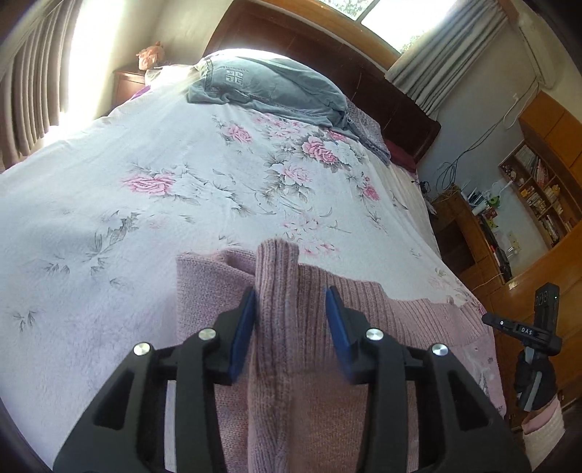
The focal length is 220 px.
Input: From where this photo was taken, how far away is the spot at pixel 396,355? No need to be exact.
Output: 64 millimetres
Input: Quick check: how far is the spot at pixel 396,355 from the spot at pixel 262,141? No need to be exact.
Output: 728 millimetres
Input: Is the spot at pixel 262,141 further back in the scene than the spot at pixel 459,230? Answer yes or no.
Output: No
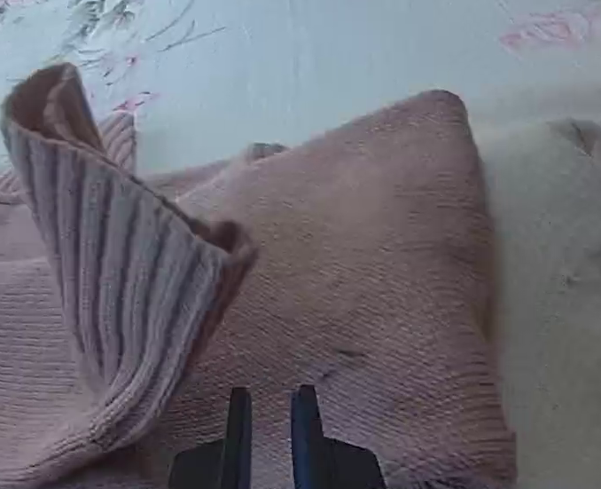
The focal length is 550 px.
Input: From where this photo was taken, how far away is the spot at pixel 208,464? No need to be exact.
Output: 91 millimetres
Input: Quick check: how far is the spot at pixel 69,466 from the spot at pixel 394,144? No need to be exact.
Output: 160 millimetres
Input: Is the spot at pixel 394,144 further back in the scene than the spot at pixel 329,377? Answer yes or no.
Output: Yes
